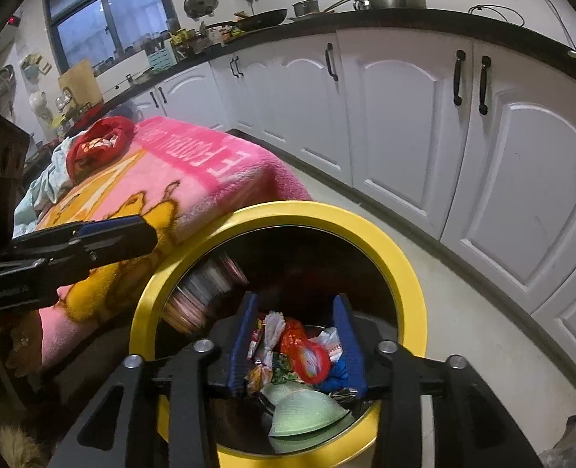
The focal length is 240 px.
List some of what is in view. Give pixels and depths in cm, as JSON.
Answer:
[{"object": "striped packet", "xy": [206, 292], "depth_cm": 28.8}, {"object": "wrappers", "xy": [293, 352], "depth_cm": 32.4}]

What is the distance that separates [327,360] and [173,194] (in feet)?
0.97

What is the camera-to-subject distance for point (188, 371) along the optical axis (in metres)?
0.06

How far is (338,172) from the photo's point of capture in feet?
3.06

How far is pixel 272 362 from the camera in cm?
32.7

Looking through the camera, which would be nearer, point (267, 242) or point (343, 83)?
point (267, 242)

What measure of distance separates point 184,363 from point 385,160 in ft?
2.44

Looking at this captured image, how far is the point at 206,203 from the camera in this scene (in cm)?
25.5

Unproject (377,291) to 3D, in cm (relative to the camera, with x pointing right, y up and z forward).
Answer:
(8.6, -5.4, 21.6)

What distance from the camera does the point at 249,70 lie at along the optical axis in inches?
39.74

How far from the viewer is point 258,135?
4.595 feet

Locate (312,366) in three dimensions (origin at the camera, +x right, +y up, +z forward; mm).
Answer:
(32, -182, 297)

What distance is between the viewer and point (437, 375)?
5.8 cm

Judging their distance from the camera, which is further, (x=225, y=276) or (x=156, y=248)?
(x=225, y=276)

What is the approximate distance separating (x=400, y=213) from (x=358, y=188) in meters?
0.20

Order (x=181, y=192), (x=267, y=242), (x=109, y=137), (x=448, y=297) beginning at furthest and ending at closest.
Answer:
1. (x=448, y=297)
2. (x=109, y=137)
3. (x=267, y=242)
4. (x=181, y=192)

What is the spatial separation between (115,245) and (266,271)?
0.760 feet

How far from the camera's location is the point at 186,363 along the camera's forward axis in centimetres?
6.6
